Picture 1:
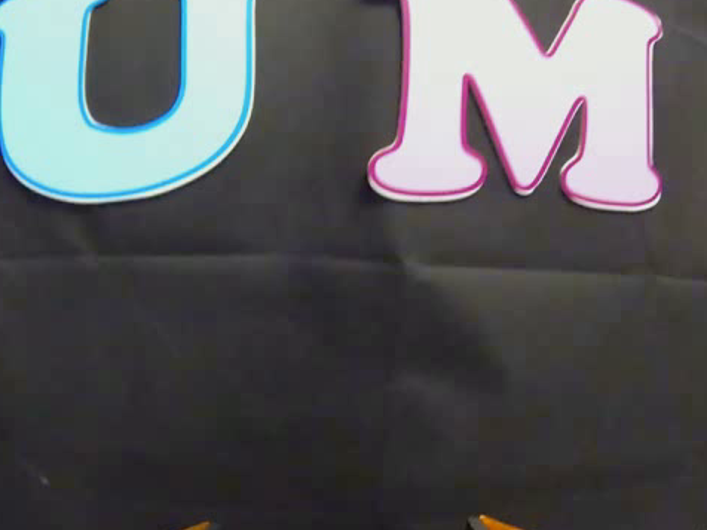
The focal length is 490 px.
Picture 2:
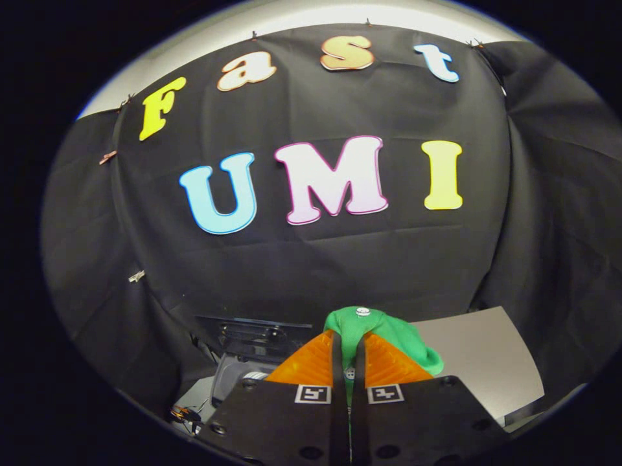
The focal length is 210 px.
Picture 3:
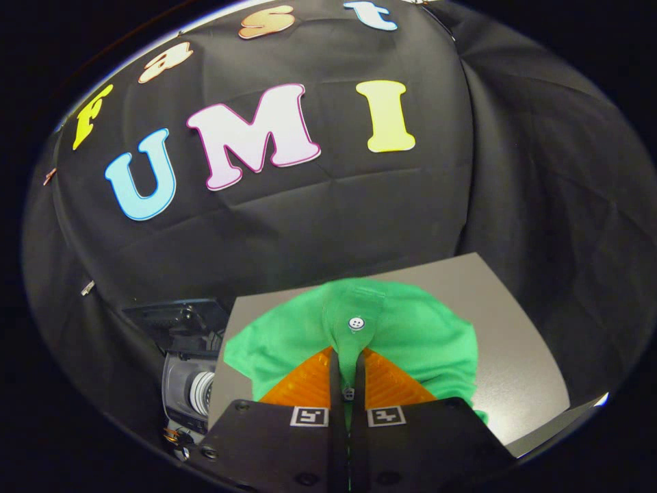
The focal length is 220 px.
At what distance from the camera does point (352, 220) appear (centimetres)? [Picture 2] 74.5 centimetres
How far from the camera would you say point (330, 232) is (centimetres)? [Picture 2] 76.7 centimetres
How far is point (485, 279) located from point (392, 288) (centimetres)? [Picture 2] 51.5 centimetres
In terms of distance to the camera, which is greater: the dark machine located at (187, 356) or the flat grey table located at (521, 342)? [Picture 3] the dark machine
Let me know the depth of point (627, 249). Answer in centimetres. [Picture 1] 52.5 centimetres
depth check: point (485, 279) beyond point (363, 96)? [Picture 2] yes
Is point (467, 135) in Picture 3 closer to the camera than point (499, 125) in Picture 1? no
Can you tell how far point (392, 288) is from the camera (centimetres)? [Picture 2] 82.4 centimetres
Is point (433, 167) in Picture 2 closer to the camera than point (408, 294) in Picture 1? no
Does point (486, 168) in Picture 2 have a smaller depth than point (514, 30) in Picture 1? no
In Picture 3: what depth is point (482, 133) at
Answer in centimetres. 53.9 centimetres
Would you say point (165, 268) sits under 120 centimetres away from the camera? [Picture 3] yes
